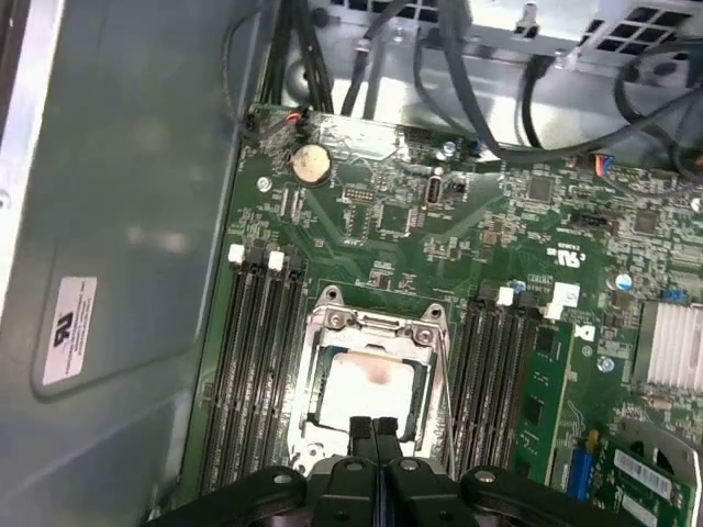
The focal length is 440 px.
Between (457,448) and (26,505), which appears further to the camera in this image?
(457,448)

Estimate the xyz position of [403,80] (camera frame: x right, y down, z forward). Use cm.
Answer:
(3.1, -10.8, 24.9)

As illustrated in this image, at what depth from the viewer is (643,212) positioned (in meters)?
0.229

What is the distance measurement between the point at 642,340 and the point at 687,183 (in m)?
0.088

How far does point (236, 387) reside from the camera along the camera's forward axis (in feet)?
0.749

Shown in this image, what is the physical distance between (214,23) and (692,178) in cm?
24.0

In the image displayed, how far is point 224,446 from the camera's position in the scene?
0.751ft

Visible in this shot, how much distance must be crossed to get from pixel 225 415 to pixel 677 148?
0.275 m

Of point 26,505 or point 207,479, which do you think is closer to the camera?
point 26,505

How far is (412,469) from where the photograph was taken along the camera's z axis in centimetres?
11.3

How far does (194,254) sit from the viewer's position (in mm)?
207

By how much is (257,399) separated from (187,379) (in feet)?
0.123

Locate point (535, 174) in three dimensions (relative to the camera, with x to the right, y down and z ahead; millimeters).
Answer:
(100, -51, 232)

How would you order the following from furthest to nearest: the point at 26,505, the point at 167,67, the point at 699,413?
the point at 699,413, the point at 167,67, the point at 26,505

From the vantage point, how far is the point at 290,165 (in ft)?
0.755

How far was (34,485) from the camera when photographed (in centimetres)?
12.1

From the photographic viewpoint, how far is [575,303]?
0.229 meters
